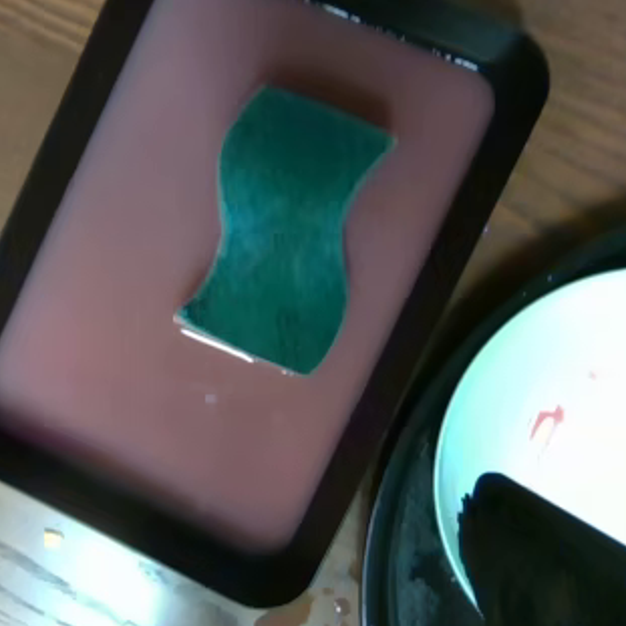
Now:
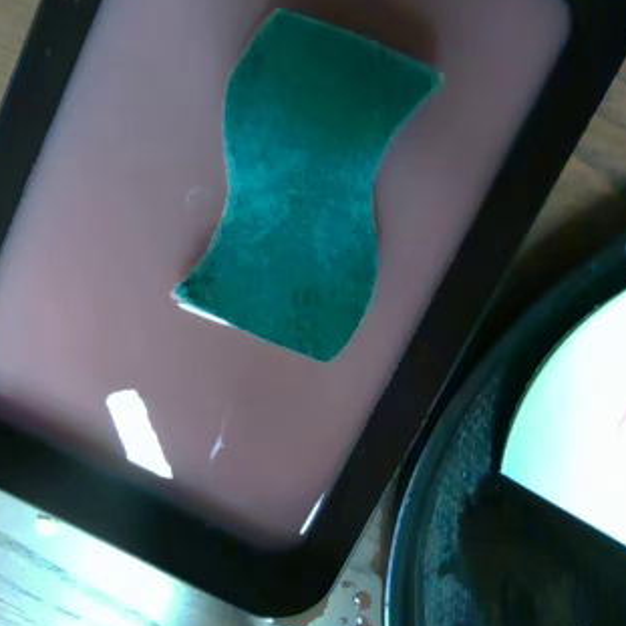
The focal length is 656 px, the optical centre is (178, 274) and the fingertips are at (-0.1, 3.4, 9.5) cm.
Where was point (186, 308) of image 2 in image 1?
[185, 330]
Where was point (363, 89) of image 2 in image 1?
[332, 149]
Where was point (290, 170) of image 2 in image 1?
[274, 214]
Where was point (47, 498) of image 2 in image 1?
[59, 501]
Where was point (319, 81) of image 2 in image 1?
[296, 142]
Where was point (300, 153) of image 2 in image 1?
[282, 200]
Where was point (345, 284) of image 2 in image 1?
[320, 309]
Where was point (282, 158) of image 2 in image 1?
[267, 204]
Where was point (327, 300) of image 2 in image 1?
[305, 322]
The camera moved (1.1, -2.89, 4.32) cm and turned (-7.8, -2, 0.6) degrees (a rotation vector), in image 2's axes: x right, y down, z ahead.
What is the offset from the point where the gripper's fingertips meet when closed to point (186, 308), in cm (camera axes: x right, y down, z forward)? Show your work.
Match in image 1: (185, 330)
Lens distortion: small
Corrected for the turn = (185, 330) rotated by (7.8, 2, -0.6) degrees = (208, 240)
Parallax in y = 240 - 308 = -68 px
Pixels from centre = 240 - 274 = -34 px
Depth = (focal length * move down - pixels from centre * move ahead) / parallax = (656 * (-2.89) - (-34) * 4.32) / (-68) = (-1895.84 - (-146.88)) / (-68) = -1748.96 / (-68) = 25.7 cm
Right of the camera = (x - centre x) * depth / focal length = (186 - 178) * 25.7 / 656 = 0.3 cm
Down from the camera = (y - centre y) * depth / focal length = (308 - 274) * 25.7 / 656 = 1.3 cm
From the fingertips = (right, down, depth) - fingertips = (0.3, 1.3, 25.7) - (-0.1, 3.4, 9.5) = (0.4, -2.1, 16.2) cm
Between the fingers? no
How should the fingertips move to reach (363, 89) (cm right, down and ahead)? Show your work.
Match in image 1: (332, 149)
Lens distortion: small
Corrected for the turn = (332, 149) rotated by (7.8, 2, -0.6) degrees = (361, 50)
Parallax in y = 50 - 89 = -39 px
Pixels from centre = 50 - 274 = -224 px
Depth = (focal length * move down - pixels from centre * move ahead) / parallax = (656 * (-2.89) - (-224) * 4.32) / (-39) = (-1895.84 - (-967.68)) / (-39) = -928.16 / (-39) = 23.8 cm
Right of the camera = (x - centre x) * depth / focal length = (363 - 178) * 23.8 / 656 = 6.7 cm
Down from the camera = (y - centre y) * depth / focal length = (89 - 274) * 23.8 / 656 = -6.7 cm
From the fingertips = (right, down, depth) - fingertips = (6.7, -6.7, 23.8) - (-0.1, 3.4, 9.5) = (6.8, -10.1, 14.3) cm
Between the fingers? no
